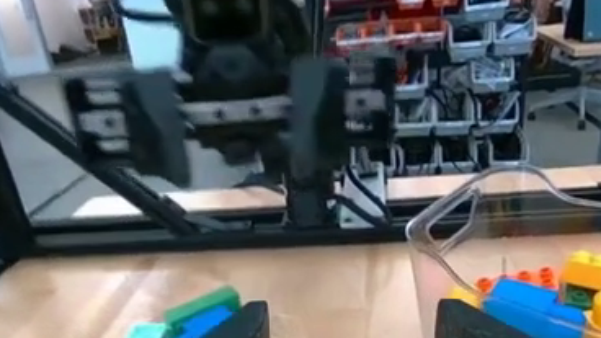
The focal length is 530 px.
Q: Exercise: find the lateral displacement from the fingertips to the green brick located at (222, 297). [m]
A: Laterally, the green brick located at (222, 297) lies away from the gripper tips by 0.077 m to the left.
Q: Would the gripper still be short of the green brick located at (222, 297) after advancing 0.2 m in the direction it points? Reply YES or NO.
A: YES
